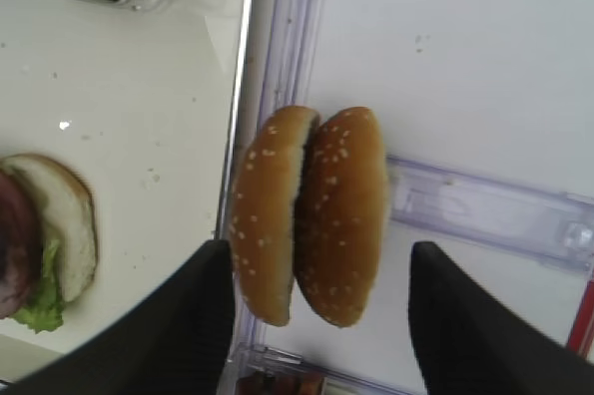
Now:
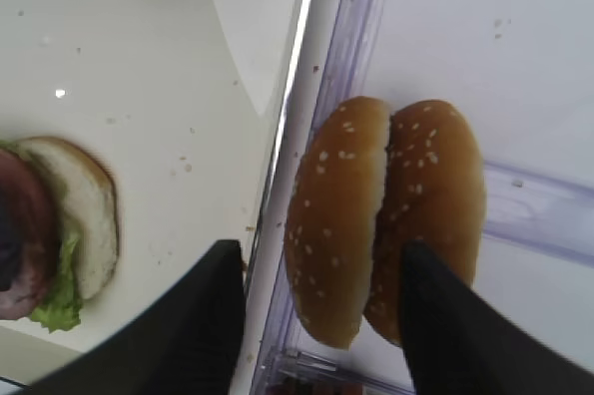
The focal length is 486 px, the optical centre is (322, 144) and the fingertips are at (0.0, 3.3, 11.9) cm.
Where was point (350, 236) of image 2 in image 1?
[272, 220]
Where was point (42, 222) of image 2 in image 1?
[25, 230]
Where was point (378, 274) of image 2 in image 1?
[307, 257]
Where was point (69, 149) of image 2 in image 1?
[49, 164]
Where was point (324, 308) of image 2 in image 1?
[256, 285]
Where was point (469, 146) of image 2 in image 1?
[373, 142]
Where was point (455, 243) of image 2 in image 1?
[362, 225]
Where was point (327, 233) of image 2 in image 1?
[254, 219]
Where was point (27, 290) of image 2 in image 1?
[12, 290]
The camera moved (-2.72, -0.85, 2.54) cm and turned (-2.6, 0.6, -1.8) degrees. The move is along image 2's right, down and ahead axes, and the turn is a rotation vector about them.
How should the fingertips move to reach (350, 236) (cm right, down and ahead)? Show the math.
Match in image 1: (272, 220)
Lens distortion: small
With the camera's turn undone = (272, 220) rotated by (2.6, -0.6, 1.8) degrees = (265, 196)
Disparity in x = 265 - 350 = -85 px
Pixels from centre = 265 - 322 = -57 px
Depth = (focal length * move right - pixels from centre * move ahead) / disparity = (486 * (-2.72) - (-57) * 2.54) / (-85) = (-1321.92 - (-144.78)) / (-85) = -1177.14 / (-85) = 13.8 cm
Right of the camera = (x - centre x) * depth / focal length = (350 - 322) * 13.8 / 486 = 0.8 cm
Down from the camera = (y - centre y) * depth / focal length = (236 - 144) * 13.8 / 486 = 2.6 cm
Offset = (right, down, depth) - fingertips = (0.8, 2.6, 13.8) - (0.0, 3.3, 11.9) = (0.8, -0.7, 1.9) cm
If I closed now, would that point be between the fingertips? no
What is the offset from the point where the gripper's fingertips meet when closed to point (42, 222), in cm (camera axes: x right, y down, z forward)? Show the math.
Match in image 1: (25, 230)
Lens distortion: small
With the camera's turn undone = (25, 230) rotated by (2.6, -0.6, 1.8) degrees = (18, 198)
Disparity in x = 18 - 42 = -24 px
Pixels from centre = 18 - 322 = -304 px
Depth = (focal length * move right - pixels from centre * move ahead) / disparity = (486 * (-2.72) - (-304) * 2.54) / (-24) = (-1321.92 - (-772.16)) / (-24) = -549.76 / (-24) = 22.9 cm
Right of the camera = (x - centre x) * depth / focal length = (42 - 322) * 22.9 / 486 = -13.2 cm
Down from the camera = (y - centre y) * depth / focal length = (222 - 144) * 22.9 / 486 = 3.7 cm
Offset = (right, down, depth) - fingertips = (-13.2, 3.7, 22.9) - (0.0, 3.3, 11.9) = (-13.2, 0.4, 11.0) cm
If I closed now, would that point be between the fingertips? no
